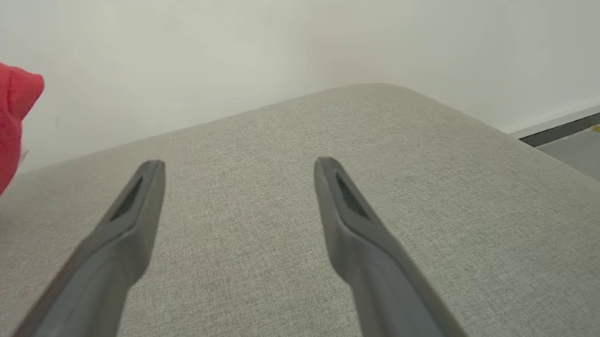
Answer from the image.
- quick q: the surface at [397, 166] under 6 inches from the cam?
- no
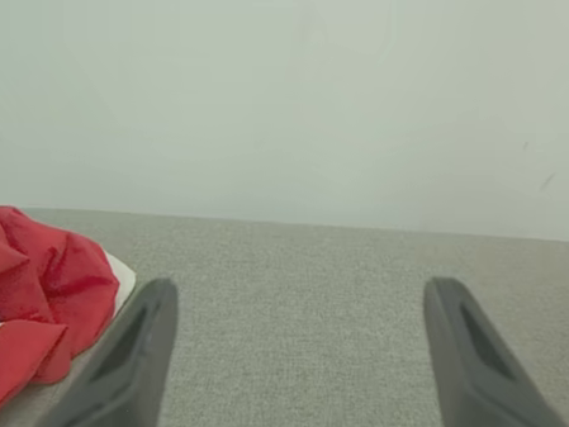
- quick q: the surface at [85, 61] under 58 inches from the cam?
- yes
